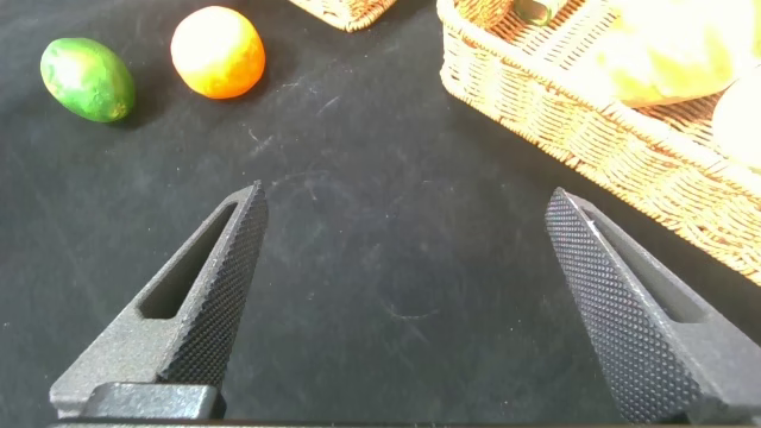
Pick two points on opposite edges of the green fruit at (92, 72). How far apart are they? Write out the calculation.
Real size ≈ 6.1 cm
Opposite edges: (67, 107), (110, 50)
Apparent size = √((110 - 67)² + (107 - 50)²) = 71 px
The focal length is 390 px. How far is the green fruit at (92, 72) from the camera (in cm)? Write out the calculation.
Depth = focal length · real size / apparent size = 390 · 6.1 / 71 = 33.5 cm
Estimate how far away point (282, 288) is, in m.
0.269
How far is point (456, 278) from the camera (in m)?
0.250
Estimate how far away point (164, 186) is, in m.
0.322
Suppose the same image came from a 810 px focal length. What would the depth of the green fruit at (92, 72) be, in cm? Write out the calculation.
Depth = focal length · real size / apparent size = 810 · 6.1 / 71 = 69.6 cm
